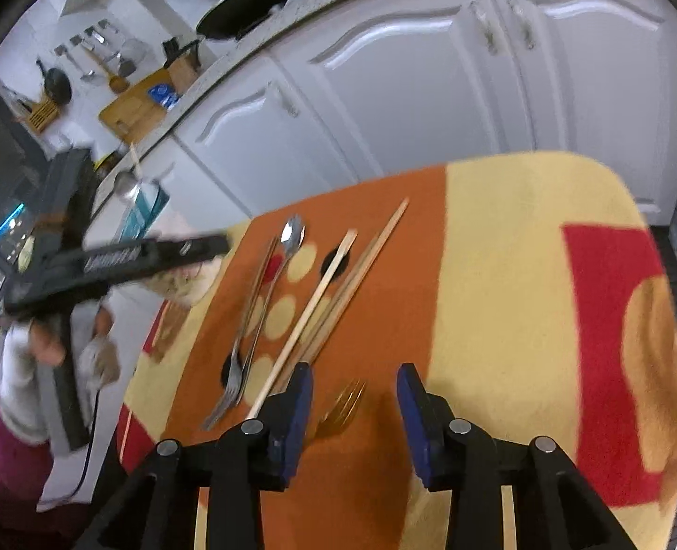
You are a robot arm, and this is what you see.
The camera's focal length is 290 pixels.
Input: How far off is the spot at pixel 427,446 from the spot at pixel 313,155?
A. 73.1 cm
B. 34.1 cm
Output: A.
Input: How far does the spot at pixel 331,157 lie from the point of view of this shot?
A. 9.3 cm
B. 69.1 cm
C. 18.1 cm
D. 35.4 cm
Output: B.
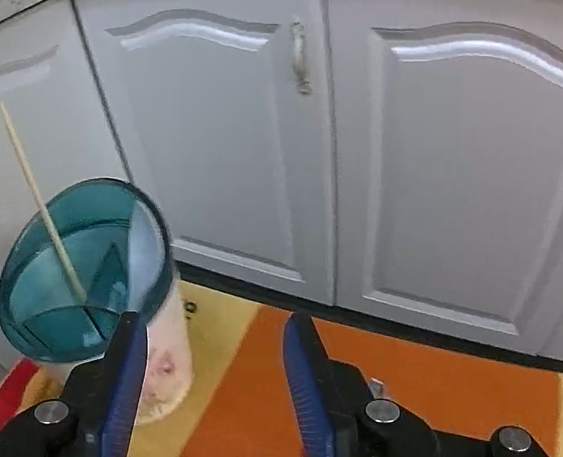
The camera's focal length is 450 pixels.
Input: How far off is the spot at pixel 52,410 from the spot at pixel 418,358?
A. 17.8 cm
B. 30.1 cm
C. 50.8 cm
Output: B.
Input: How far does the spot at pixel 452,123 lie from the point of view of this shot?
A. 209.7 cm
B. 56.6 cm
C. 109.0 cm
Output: B.
